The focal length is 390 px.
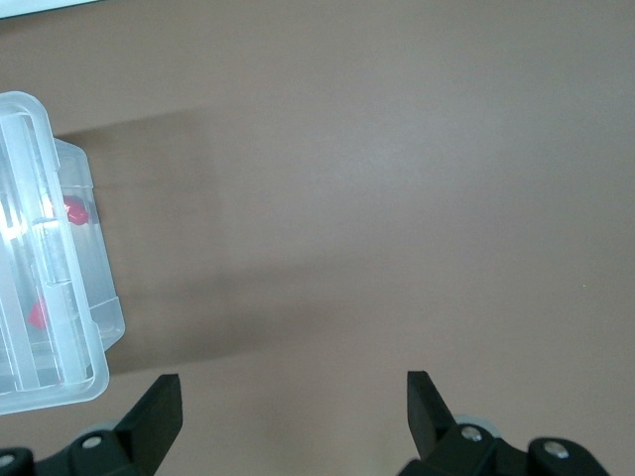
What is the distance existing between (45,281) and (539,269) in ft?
2.362

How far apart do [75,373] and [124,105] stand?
0.418 meters

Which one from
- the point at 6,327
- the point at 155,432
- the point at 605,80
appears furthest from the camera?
the point at 605,80

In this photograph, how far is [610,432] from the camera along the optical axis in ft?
2.113

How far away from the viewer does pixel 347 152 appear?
0.620 meters

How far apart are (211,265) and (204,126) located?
0.755 feet

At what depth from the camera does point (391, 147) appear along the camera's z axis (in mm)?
616

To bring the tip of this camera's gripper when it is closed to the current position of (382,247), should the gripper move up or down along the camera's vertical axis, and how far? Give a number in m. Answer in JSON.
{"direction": "up", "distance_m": 0.047}

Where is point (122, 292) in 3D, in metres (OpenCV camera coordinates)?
(-0.342, 0.091, 0.661)

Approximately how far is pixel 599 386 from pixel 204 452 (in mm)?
690

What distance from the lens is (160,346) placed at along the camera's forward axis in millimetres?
667

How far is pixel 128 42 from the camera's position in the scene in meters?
0.620

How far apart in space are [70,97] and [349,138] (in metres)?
0.468

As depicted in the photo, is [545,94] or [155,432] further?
[545,94]

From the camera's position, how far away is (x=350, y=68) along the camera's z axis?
23.91 inches

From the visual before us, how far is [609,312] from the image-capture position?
24.59 inches

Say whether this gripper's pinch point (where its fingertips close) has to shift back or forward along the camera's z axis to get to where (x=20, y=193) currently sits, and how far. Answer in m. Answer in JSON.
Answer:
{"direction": "forward", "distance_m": 0.300}

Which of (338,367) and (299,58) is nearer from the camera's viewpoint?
(299,58)

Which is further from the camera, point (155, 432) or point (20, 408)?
point (20, 408)

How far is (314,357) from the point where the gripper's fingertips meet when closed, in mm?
513

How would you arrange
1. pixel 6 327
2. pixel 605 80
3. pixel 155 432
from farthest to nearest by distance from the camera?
pixel 605 80
pixel 6 327
pixel 155 432

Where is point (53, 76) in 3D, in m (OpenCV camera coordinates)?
(-0.443, -0.270, 0.631)

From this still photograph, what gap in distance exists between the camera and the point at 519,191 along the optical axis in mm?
613

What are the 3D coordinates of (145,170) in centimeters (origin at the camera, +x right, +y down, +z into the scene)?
(-29.2, -11.6, 63.8)

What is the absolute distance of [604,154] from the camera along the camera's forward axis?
60.1 cm

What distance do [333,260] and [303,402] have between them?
255 millimetres

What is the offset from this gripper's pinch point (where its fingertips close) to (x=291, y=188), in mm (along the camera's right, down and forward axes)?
(-36, -143, 467)
